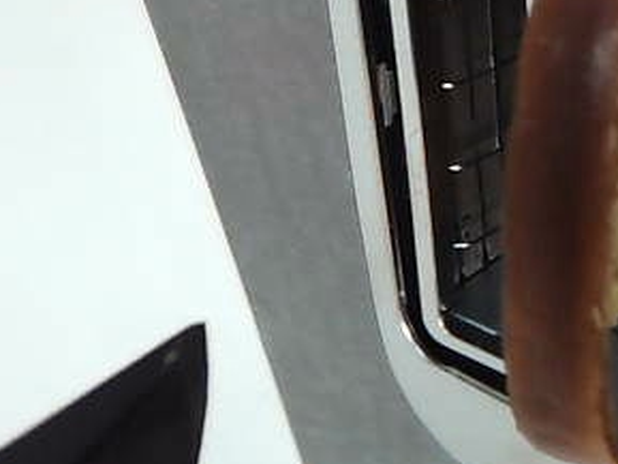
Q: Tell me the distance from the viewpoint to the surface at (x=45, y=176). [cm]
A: Roughly 62.6 centimeters from the viewpoint.
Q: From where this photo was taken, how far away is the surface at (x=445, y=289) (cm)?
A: Estimated at 27.7 centimeters.
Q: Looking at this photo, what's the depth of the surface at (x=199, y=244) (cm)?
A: That's 71.4 centimeters.
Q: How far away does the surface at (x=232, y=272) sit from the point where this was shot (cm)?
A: Estimated at 73.8 centimeters.
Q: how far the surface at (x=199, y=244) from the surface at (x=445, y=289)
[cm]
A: About 45.2 centimeters.
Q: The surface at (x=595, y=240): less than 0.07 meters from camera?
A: No
